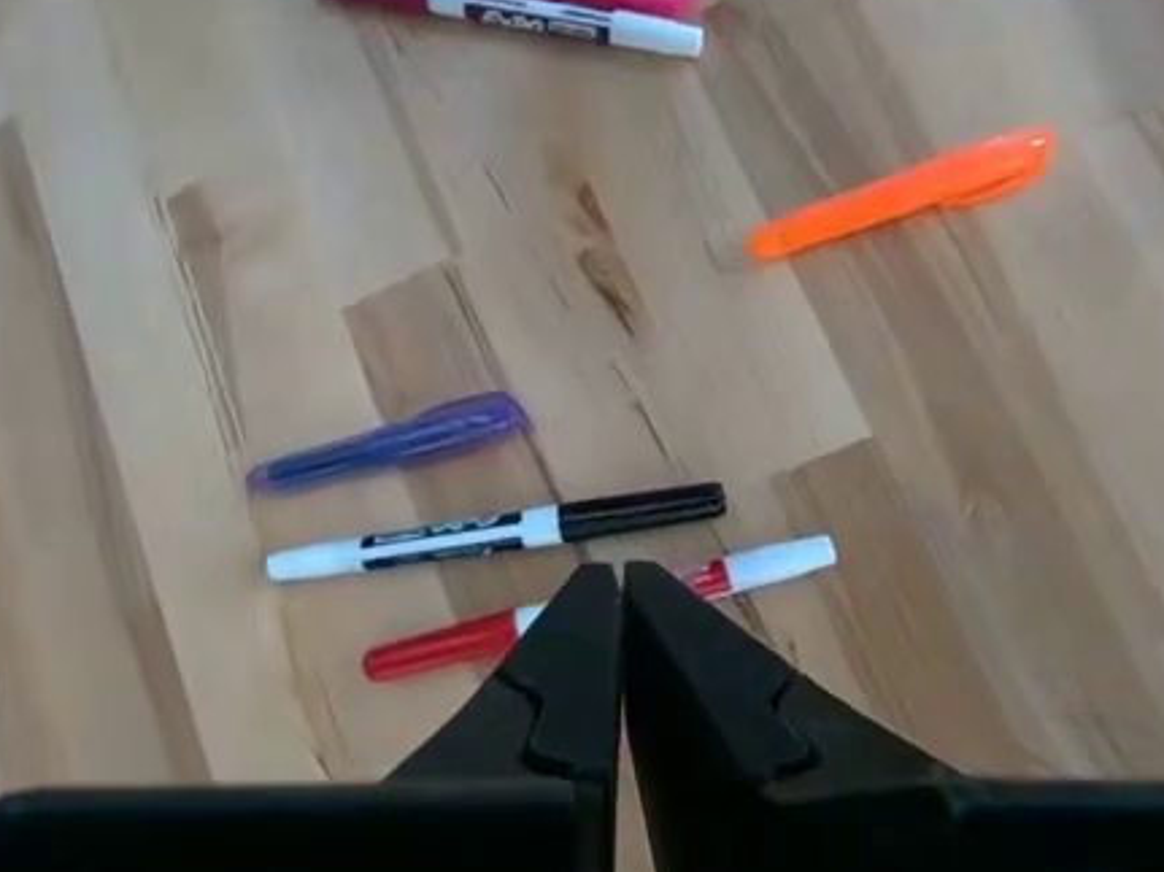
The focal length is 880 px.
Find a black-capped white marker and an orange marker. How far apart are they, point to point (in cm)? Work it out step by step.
Black-capped white marker: pixel (584, 522), depth: about 24.9 cm
Orange marker: pixel (968, 176), depth: about 24.7 cm
Gap across the image: about 14.6 cm
Depth gap = 24.9 - 24.7 = 0.2 cm
Straight-line distance = sqrt(gap across the image^2 + depth gap^2) = sqrt(14.6^2 + 0.2^2) = 14.6 cm
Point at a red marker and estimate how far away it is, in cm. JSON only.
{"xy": [476, 638], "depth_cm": 24.8}
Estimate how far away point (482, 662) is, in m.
0.255
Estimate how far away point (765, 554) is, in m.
0.240
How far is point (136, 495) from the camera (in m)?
0.281
